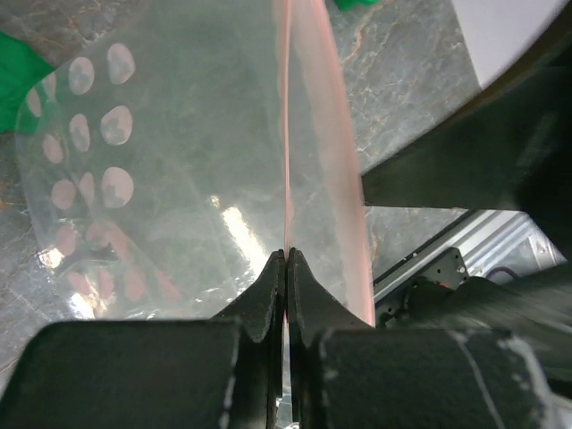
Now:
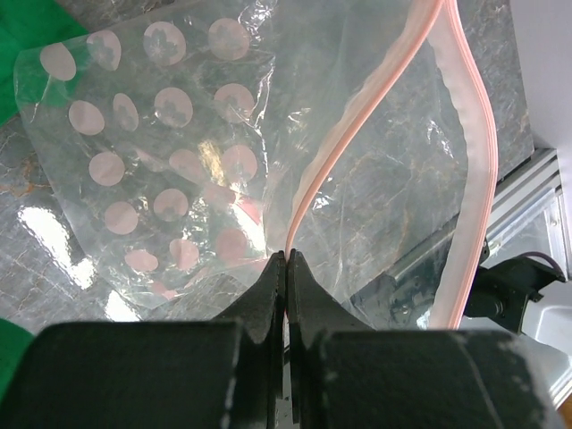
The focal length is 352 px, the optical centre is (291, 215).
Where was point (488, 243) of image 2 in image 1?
[467, 270]
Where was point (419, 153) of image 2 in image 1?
hidden
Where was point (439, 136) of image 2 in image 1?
hidden
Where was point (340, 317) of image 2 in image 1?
on the gripper
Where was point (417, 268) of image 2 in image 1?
[391, 293]
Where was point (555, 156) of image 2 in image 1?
hidden
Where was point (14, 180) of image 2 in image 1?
out of view
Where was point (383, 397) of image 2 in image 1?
on the gripper
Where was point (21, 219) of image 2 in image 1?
out of view
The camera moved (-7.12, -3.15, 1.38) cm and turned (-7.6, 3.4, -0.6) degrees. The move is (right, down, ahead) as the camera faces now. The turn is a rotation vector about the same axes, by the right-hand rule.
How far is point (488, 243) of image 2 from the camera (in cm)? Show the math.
In image 1: (467, 270)
Lens distortion: small
Corrected for the turn = (467, 270) rotated by (7.6, -3.4, 0.6) degrees = (439, 224)
Shift in x = 439 - 488 = -49 px
Pixels from centre = 439 - 291 = 148 px
Depth = (focal length * move right - pixels from centre * move ahead) / shift = (352 * (-7.12) - 148 * 1.38) / (-49) = (-2506.24 - 204.24) / (-49) = -2710.48 / (-49) = 55.3 cm
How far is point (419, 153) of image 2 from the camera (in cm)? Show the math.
In image 1: hidden, so can't triangulate
Estimated depth: about 46.7 cm
